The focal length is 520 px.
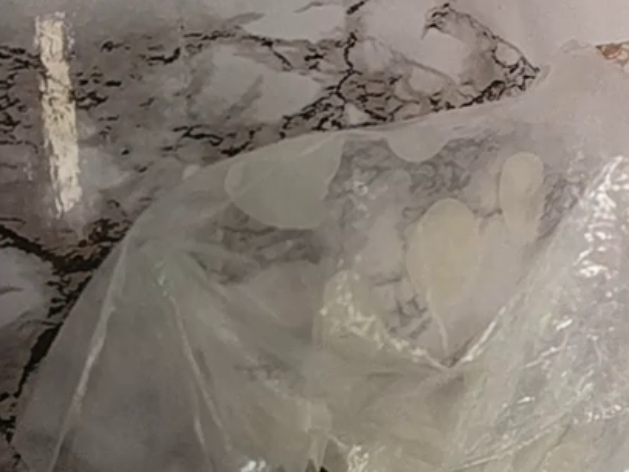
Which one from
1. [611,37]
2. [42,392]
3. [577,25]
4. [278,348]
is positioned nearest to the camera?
[42,392]

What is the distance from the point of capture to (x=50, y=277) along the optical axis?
0.276 ft

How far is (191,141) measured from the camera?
0.319 feet

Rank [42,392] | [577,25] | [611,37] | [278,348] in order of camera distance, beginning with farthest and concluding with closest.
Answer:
[611,37] > [577,25] > [278,348] > [42,392]

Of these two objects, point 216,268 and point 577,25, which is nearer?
point 216,268

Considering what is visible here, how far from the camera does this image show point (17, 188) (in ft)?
0.260

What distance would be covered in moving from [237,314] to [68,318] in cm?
3.4

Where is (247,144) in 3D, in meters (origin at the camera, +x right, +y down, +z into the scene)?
(-0.014, -0.018, 0.104)

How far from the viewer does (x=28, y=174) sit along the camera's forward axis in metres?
0.080

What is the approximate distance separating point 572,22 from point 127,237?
18.3cm

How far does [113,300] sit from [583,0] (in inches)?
8.21

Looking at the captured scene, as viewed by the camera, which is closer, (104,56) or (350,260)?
(104,56)

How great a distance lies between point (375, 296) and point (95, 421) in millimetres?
69

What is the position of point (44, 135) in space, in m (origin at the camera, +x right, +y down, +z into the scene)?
(-0.047, -0.017, 0.081)

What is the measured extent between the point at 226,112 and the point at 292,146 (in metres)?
0.017

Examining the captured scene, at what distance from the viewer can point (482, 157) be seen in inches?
5.80

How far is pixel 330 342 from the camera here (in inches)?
4.56

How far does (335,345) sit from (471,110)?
0.261 feet

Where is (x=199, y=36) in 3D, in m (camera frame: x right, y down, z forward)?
(-0.023, -0.039, 0.096)

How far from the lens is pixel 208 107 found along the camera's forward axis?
0.323ft

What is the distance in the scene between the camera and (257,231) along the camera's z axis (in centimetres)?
10.6

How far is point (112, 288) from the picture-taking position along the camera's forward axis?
91mm
